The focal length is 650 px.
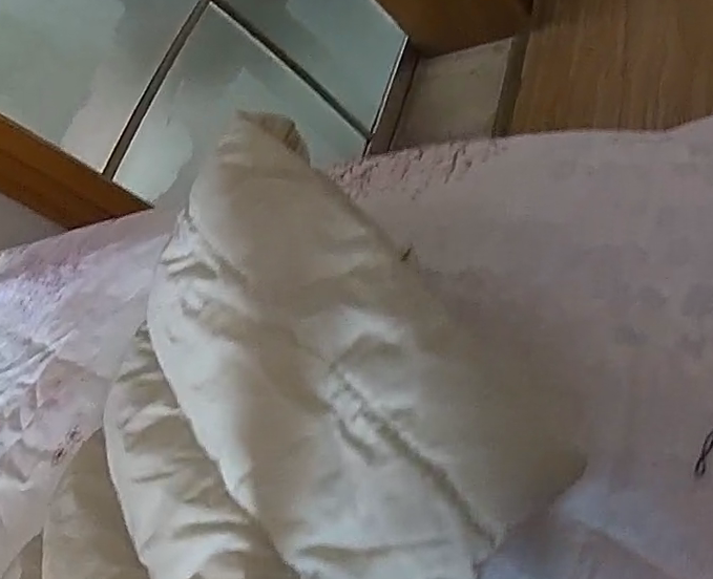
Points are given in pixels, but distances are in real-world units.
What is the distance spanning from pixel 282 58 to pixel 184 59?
0.197 metres

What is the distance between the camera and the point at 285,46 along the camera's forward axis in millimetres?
1044

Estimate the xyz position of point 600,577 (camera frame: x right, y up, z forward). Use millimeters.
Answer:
(40, -44, 90)

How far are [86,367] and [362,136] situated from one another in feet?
3.288

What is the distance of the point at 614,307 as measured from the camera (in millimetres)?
114

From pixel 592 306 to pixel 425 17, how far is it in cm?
120.9

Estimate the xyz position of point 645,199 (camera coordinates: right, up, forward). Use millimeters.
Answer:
(58, 21, 121)

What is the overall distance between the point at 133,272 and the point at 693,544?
19.8 cm

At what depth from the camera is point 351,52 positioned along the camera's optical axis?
116.0 cm

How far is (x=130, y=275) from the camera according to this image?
0.224 meters

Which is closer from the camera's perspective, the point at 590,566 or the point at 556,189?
the point at 590,566

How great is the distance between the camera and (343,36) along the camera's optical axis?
1150mm

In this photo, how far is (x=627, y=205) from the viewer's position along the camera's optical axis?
12.3cm

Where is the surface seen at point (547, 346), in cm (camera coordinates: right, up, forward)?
(3.6, -1.0, 11.8)

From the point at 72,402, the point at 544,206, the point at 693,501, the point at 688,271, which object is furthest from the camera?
the point at 72,402

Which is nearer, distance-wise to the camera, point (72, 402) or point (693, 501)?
point (693, 501)

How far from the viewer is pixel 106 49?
31.05 inches

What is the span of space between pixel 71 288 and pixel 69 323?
0.021 m

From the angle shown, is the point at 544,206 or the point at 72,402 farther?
the point at 72,402

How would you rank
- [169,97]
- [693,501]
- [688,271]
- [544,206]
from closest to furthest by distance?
[693,501], [688,271], [544,206], [169,97]

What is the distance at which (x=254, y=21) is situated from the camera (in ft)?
3.281

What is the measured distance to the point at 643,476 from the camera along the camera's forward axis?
9.5 cm

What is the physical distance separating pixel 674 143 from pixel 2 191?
49.9 centimetres
